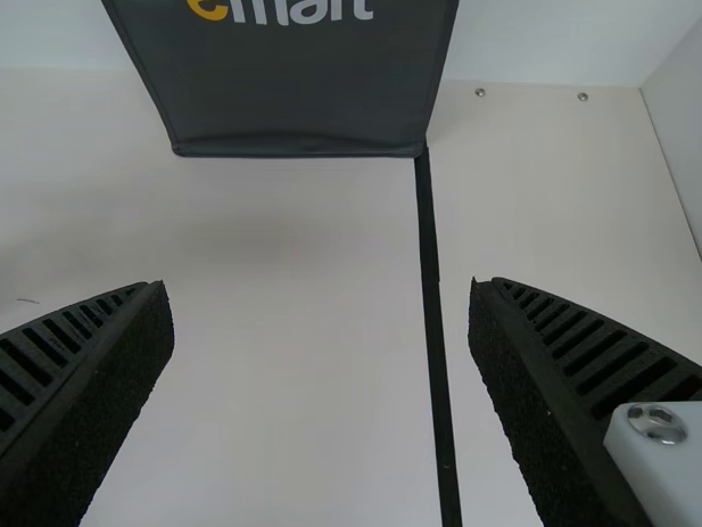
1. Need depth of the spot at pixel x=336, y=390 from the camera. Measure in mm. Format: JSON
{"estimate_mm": 418}
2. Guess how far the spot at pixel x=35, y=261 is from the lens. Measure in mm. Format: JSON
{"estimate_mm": 461}
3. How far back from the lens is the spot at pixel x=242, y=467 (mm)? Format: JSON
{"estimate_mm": 387}
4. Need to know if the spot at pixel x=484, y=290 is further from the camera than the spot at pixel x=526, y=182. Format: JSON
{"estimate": false}
